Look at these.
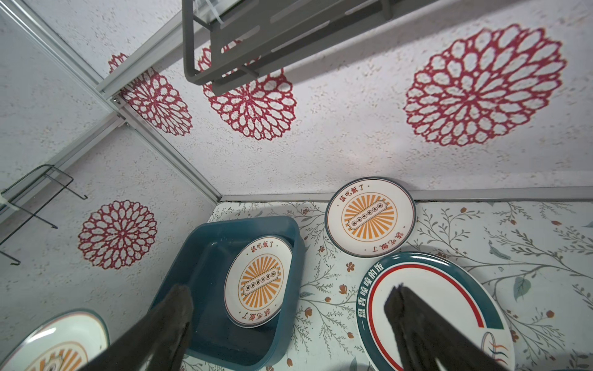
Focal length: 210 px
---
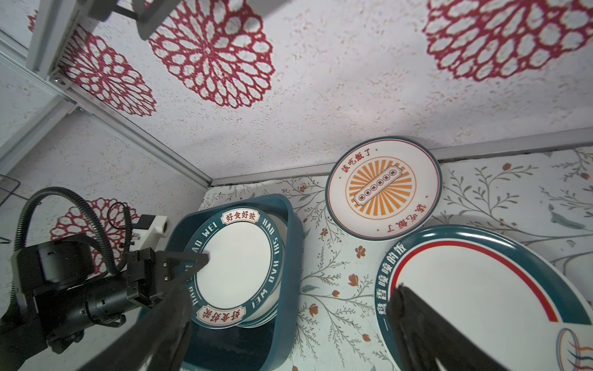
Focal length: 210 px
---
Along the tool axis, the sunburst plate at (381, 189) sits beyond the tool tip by 23.8 centimetres.
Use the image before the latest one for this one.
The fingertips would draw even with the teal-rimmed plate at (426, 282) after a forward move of 15.5 centimetres.
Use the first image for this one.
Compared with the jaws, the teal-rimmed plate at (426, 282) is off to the right.
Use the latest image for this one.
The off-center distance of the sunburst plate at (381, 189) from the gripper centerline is 14.8 centimetres right.
